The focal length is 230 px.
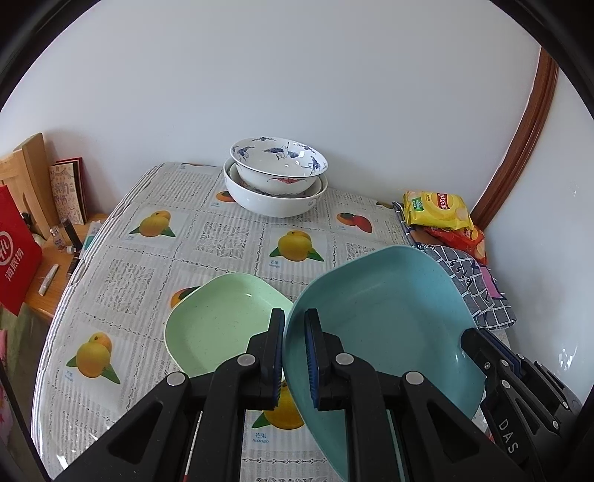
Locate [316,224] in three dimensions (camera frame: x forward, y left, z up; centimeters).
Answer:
(42.8, -4.4, 6.4)

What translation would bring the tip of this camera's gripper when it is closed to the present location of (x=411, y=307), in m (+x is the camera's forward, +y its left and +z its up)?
(0.016, -0.085, -0.001)

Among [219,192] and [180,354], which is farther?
[219,192]

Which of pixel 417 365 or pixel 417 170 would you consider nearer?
pixel 417 365

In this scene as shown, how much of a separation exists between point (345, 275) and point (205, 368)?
0.188 m

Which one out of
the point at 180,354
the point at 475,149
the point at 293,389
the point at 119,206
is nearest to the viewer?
the point at 293,389

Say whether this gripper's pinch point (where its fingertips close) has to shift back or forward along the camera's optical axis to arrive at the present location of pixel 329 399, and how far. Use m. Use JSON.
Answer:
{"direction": "back", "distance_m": 0.066}

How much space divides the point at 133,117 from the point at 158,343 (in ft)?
1.716

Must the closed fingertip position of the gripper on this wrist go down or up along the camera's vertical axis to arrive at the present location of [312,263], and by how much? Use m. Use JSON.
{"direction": "up", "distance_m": 0.026}

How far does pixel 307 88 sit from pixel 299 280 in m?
0.389

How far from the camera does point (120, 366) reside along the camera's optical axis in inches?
7.35

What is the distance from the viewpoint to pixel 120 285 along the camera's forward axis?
0.251m

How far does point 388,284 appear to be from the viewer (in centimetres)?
14.8

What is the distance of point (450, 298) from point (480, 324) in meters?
0.339

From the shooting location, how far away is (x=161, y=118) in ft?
1.291

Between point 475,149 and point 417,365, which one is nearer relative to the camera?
point 417,365

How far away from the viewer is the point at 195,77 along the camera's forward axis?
338 mm

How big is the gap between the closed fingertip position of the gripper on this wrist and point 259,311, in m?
0.151

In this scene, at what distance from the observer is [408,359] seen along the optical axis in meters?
0.131

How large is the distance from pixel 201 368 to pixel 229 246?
7.42 inches

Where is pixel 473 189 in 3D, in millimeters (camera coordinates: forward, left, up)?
(535, -571, 219)

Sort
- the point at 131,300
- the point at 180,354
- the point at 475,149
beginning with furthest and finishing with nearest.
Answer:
1. the point at 475,149
2. the point at 131,300
3. the point at 180,354

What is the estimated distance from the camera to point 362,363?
0.073 meters

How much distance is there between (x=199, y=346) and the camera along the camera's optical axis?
23.1cm

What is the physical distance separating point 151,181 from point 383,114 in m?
0.538

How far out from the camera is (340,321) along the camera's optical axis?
0.131 m

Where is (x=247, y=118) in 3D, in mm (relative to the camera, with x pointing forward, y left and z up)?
(421, 100, 304)
